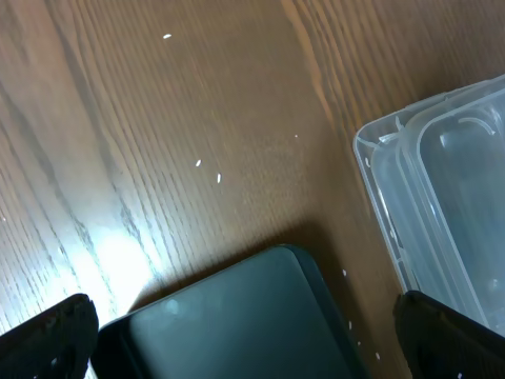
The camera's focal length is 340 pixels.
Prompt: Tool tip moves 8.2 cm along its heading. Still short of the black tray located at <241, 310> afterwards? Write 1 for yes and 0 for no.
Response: 1

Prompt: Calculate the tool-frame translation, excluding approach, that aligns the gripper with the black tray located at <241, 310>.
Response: left 0.1 cm, down 15.0 cm

